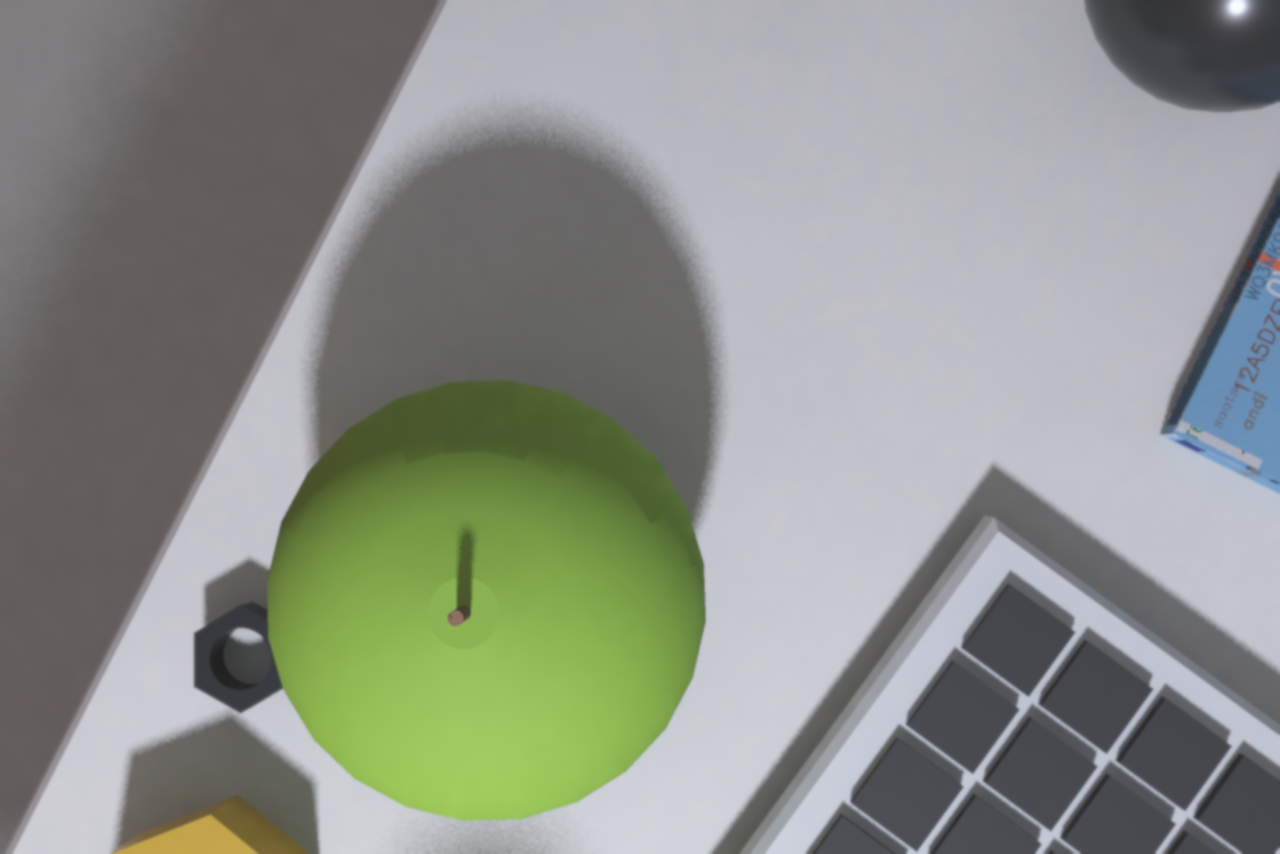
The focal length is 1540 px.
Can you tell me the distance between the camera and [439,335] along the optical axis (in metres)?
0.329

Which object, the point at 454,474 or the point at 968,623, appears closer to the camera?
the point at 454,474

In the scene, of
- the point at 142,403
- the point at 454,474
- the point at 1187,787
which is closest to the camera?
the point at 454,474

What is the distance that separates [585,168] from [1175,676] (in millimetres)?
160

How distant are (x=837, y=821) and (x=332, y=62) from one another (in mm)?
905

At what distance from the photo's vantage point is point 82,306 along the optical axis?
1.101 meters

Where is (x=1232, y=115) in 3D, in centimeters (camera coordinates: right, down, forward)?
(12.6, -6.6, 32.9)

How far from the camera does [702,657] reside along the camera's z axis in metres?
0.326

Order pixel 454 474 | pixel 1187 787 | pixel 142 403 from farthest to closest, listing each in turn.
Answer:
pixel 142 403, pixel 1187 787, pixel 454 474

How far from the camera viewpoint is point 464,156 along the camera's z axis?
0.331 m

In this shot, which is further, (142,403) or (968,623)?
(142,403)

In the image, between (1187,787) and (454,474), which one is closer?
(454,474)

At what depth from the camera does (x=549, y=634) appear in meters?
0.253

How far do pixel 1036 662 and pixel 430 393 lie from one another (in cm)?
13.1

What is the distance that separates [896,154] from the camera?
32.9 cm

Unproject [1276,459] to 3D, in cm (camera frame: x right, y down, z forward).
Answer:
(13.0, 0.7, 31.6)

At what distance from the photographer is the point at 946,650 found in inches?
12.24

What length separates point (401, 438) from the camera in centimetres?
26.6

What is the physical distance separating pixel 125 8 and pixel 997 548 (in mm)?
969

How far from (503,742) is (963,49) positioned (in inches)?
6.99

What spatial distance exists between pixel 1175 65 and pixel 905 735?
0.459 ft

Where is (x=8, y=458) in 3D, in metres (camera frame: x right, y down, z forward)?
(-0.449, 0.022, 1.098)

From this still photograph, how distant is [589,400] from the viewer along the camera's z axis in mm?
328
